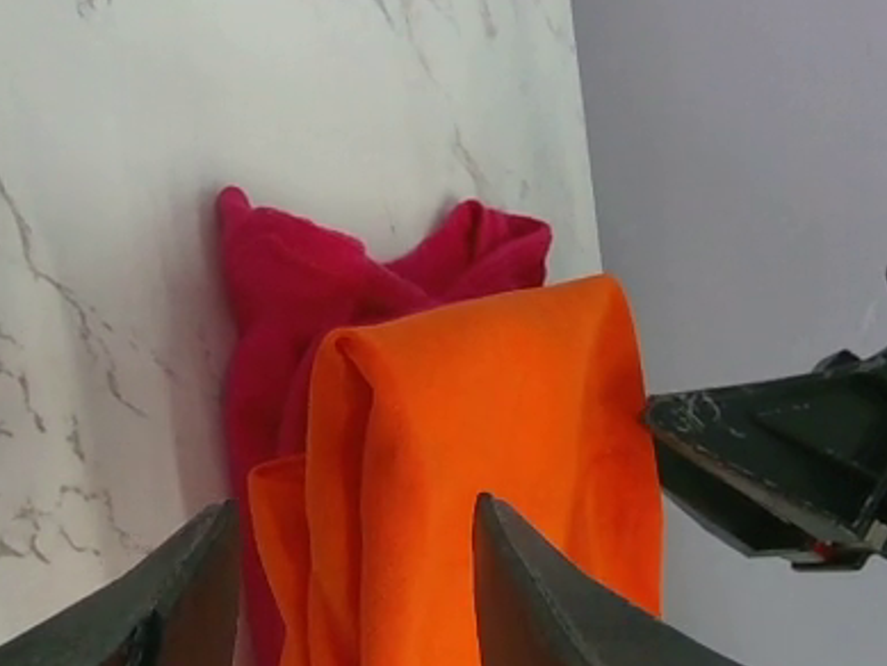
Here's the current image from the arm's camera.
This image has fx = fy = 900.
What is the current distance between the fingertips and the orange cloth at (x=509, y=395)? Report lengths in cm. Return JSON.
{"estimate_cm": 9.8}
